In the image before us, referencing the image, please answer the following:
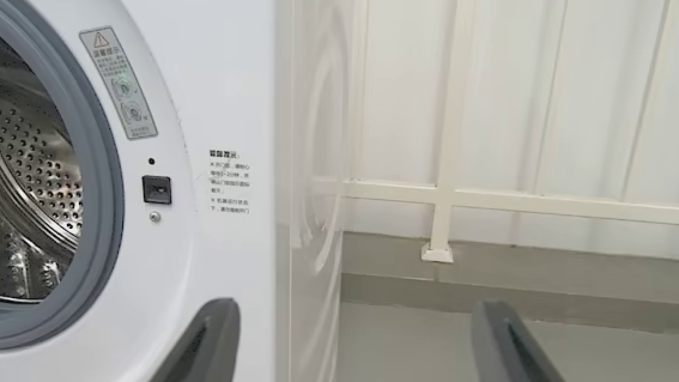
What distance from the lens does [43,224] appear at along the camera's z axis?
2.953ft

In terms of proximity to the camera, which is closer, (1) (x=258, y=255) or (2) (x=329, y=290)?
(1) (x=258, y=255)

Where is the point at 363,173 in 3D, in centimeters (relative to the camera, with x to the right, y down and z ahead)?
(5.6, -4.0, 145.3)

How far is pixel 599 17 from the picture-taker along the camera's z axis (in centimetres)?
140.1

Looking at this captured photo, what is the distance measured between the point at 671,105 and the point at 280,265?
129.5 cm

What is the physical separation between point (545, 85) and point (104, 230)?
47.78 inches

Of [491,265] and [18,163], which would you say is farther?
[491,265]

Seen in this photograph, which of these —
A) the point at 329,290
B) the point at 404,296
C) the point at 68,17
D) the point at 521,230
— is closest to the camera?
the point at 68,17

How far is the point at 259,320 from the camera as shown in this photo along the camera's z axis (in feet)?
1.515

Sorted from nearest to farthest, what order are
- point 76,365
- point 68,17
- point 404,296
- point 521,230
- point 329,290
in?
point 68,17 < point 76,365 < point 329,290 < point 404,296 < point 521,230

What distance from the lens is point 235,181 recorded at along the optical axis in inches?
17.10

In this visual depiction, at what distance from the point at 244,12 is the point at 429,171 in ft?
3.577

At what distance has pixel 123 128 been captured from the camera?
17.95 inches

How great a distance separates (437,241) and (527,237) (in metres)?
0.303

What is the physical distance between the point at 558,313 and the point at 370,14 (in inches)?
31.15

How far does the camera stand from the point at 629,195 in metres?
1.320

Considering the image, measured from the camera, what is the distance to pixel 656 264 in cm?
144.7

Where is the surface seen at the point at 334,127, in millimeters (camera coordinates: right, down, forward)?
(-7, -74, 719)

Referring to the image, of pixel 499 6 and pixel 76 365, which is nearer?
pixel 76 365

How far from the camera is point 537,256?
4.802 feet

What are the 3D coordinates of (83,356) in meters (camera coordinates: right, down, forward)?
(-0.233, 0.150, 0.516)

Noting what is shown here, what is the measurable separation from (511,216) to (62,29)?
127.6cm

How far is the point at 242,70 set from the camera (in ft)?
1.360
